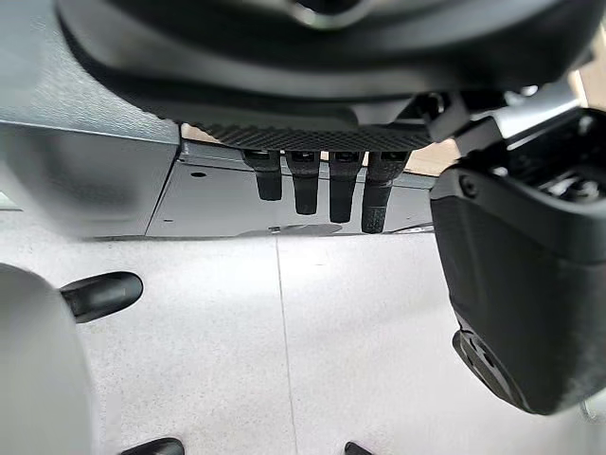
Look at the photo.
pixel column 418, row 129 distance from viewpoint ... 7.3 centimetres
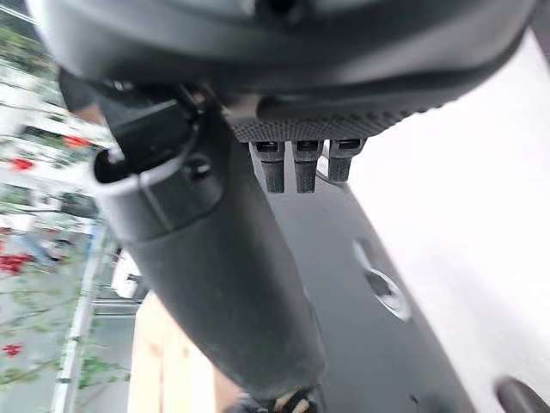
pixel column 499, row 347 distance from viewpoint ... 50.0 centimetres
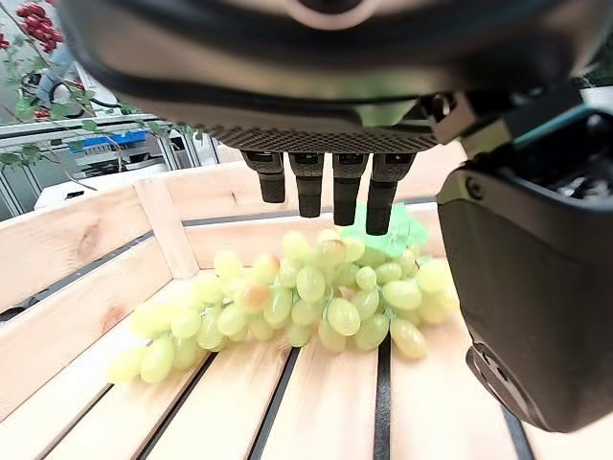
pixel column 7, row 253 distance from viewpoint ... 22.9 centimetres
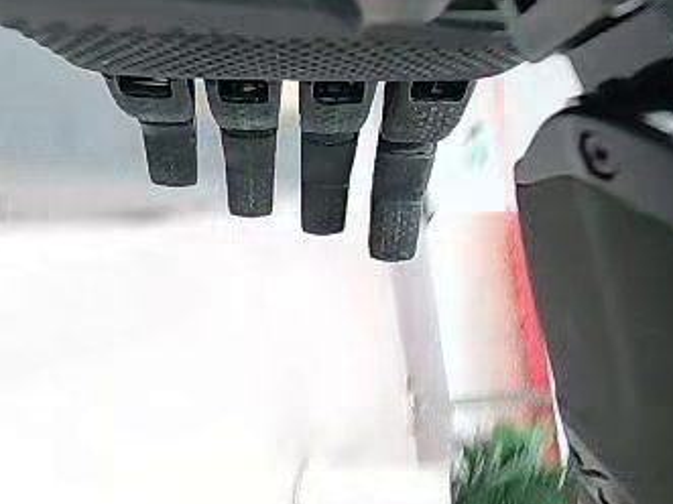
pixel column 452, row 37 distance from viewpoint ... 7.1 centimetres
